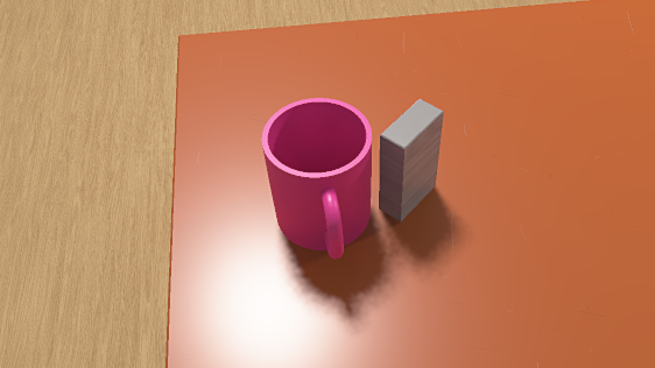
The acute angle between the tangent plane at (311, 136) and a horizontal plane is 89°.
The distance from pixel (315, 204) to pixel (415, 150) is 7.9 centimeters.
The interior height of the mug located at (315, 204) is 7.9 centimeters.
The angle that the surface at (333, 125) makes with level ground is 89°.
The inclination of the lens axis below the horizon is 49°.
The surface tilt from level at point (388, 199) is 90°.
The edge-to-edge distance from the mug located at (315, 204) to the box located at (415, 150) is 0.5 centimeters.
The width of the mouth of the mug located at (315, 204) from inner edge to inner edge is 6.7 centimeters.
